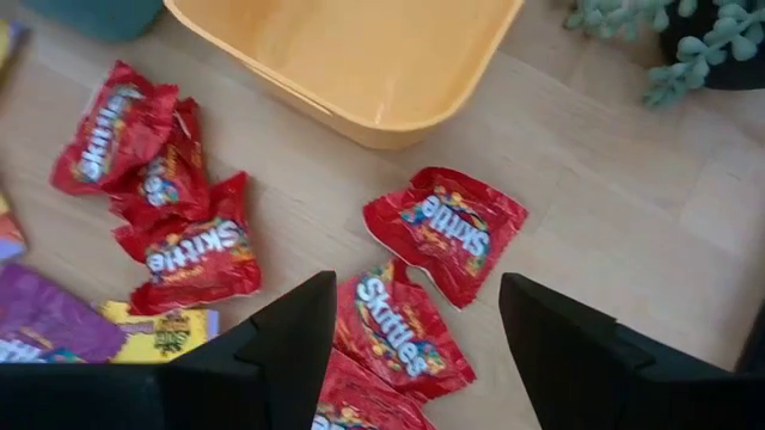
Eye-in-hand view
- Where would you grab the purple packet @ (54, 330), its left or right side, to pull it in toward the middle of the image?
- right
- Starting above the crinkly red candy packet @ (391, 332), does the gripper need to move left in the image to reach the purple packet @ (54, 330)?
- yes
